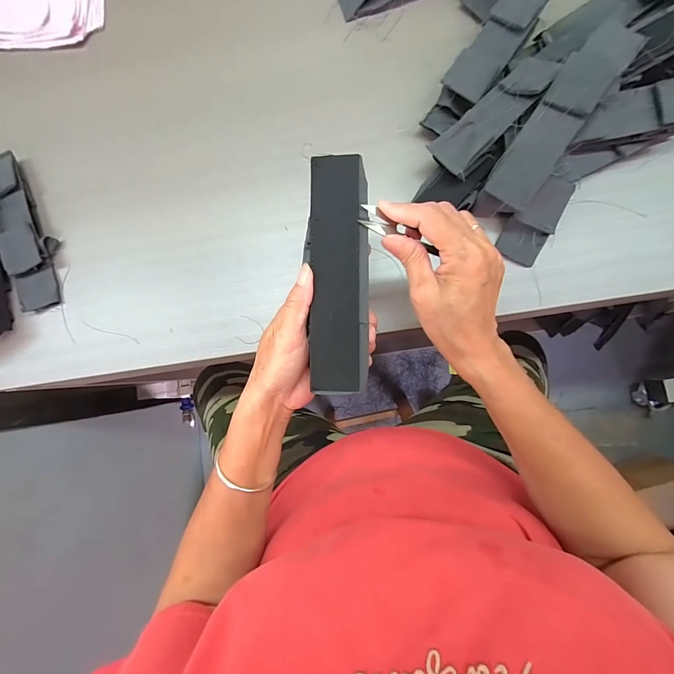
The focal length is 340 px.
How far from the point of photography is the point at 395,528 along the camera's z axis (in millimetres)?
249

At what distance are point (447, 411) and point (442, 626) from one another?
318 mm

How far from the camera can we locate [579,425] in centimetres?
104.0

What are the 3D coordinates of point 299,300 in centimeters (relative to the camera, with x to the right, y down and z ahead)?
(-2.8, -2.8, 25.5)

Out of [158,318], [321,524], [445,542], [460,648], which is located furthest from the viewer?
[158,318]

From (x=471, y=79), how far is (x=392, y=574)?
0.462m

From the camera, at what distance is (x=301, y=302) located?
25.5 centimetres

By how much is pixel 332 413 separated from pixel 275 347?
831 millimetres

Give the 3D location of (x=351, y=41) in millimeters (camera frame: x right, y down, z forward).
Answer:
(17, -359, 409)

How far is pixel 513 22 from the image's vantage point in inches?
14.23

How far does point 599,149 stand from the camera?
35.0cm

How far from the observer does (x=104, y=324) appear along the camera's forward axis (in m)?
0.399

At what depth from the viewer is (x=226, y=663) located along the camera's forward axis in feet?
0.589

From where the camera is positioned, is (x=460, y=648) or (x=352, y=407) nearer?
(x=460, y=648)

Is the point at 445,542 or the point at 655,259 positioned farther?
the point at 655,259

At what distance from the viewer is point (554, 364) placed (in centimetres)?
101.8

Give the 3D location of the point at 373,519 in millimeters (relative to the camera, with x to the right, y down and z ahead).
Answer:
(29, 141, 261)

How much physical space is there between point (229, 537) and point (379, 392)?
2.730 ft

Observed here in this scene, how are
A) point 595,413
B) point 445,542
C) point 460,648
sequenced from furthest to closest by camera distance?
point 595,413 > point 445,542 > point 460,648

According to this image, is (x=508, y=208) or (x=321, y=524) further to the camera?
(x=508, y=208)

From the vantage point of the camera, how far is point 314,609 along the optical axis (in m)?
0.198

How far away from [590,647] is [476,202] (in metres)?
0.353

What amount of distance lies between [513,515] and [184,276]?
417 mm
